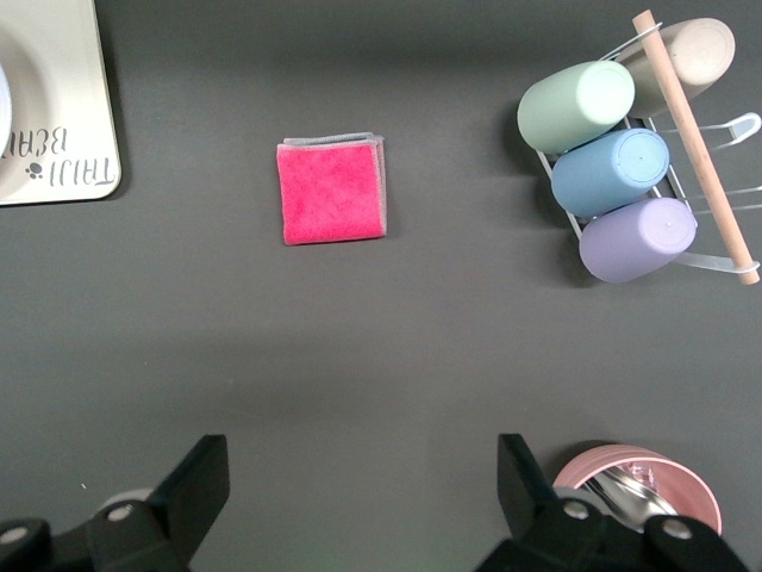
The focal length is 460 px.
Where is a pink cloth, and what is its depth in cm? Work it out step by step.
Position in the image: (331, 181)
Endpoints: (328, 137), (336, 241)
Size in pixels = sqrt((336 - 328)^2 + (241 - 137)^2) = 104 px
Real size: about 12.2 cm
Depth = focal length * real size / size in pixels = 460 * 12.2 / 104 = 54.0 cm
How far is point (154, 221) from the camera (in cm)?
56.5
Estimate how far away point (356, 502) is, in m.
0.620
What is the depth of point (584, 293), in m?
0.575
